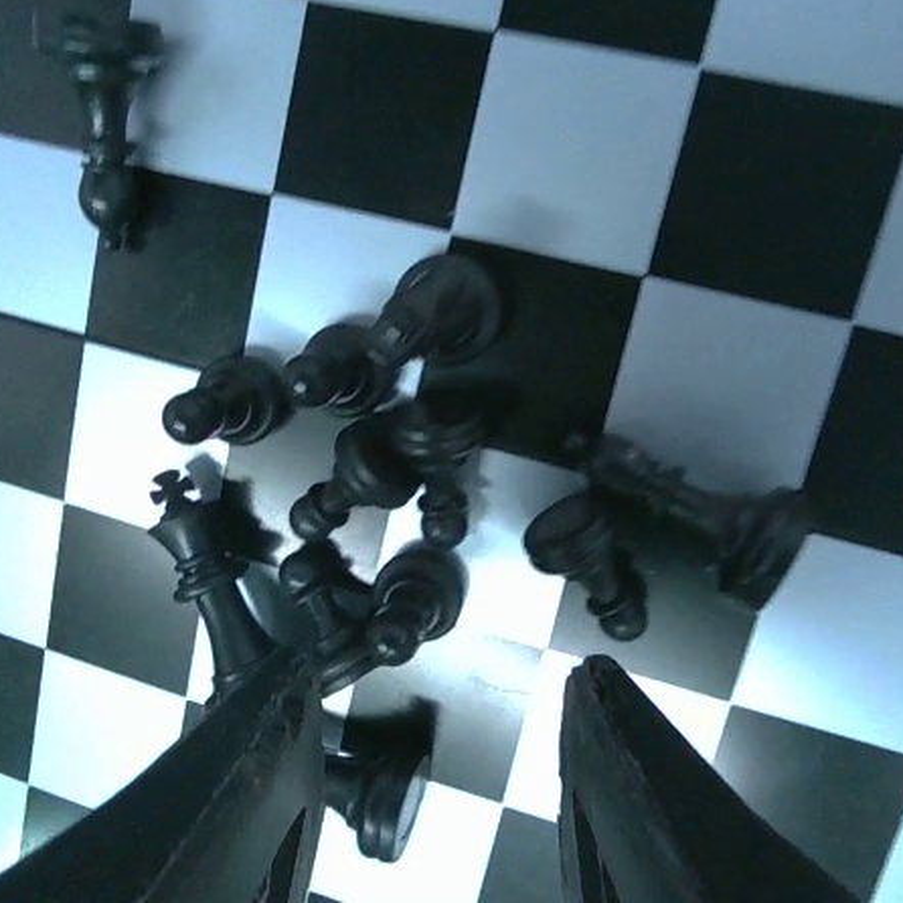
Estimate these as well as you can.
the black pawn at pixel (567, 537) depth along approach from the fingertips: 1 inch
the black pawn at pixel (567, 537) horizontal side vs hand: Right
